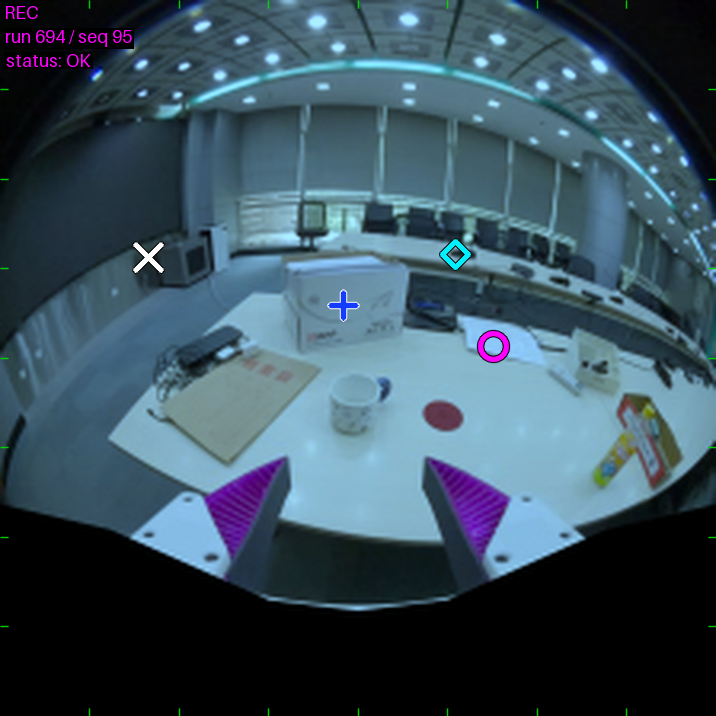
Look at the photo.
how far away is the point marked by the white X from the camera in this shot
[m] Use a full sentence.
The z-distance from the camera to the point marked by the white X is 2.99m.
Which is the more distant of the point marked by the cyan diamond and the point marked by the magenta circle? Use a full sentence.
Measured from the camera, the farther of the point marked by the cyan diamond and the point marked by the magenta circle is the point marked by the cyan diamond.
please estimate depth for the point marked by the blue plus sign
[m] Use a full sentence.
Along the camera's viewing axis, the point marked by the blue plus sign is 0.72m out.
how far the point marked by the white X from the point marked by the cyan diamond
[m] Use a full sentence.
The straight-line distance between the point marked by the white X and the point marked by the cyan diamond is 4.01m.
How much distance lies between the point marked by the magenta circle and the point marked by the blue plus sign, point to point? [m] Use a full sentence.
As the crow flies, the point marked by the magenta circle to the point marked by the blue plus sign is 0.50m.
